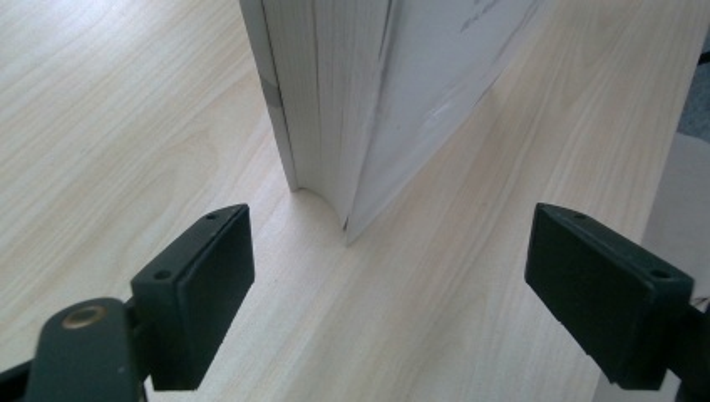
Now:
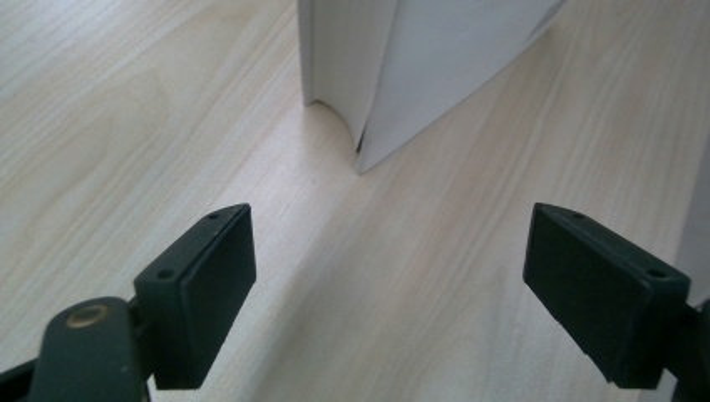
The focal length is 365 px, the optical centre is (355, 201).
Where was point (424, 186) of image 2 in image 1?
[421, 219]
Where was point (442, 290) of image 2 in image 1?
[436, 304]
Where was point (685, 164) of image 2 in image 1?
[643, 195]
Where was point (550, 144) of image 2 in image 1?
[526, 181]
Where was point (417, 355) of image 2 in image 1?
[416, 357]
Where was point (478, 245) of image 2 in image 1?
[465, 267]
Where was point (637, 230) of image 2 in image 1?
hidden
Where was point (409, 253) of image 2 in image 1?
[409, 275]
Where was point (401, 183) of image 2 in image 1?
[402, 217]
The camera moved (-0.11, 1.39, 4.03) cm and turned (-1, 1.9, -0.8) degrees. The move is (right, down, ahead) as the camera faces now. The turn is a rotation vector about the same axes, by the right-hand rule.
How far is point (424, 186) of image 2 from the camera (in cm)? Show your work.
Match in image 1: (421, 219)
Lens distortion: small
Corrected for the turn = (421, 219) rotated by (1, -1.9, 0.8) degrees = (408, 213)
Disparity in y = 213 − 186 = 27 px
Pixels from centre = 213 − 201 = 12 px
Depth = (focal length × move down − pixels from centre × move ahead) ÷ disparity = (365 × 1.39 − 12 × 4.03) ÷ 27 = (507.35 − 48.36) ÷ 27 = 458.99 ÷ 27 = 17.0 cm
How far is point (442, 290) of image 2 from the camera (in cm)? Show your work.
Match in image 1: (436, 304)
Lens distortion: small
Corrected for the turn = (436, 304) rotated by (1, -1.9, 0.8) degrees = (422, 298)
Disparity in x = 422 − 442 = -20 px
Pixels from centre = 422 − 355 = 67 px
Depth = (focal length × move right − pixels from centre × move ahead) ÷ disparity = (365 × (-0.11) − 67 × 4.03) ÷ (-20) = (-40.15 − 270.01) ÷ (-20) = -310.16 ÷ (-20) = 15.5 cm
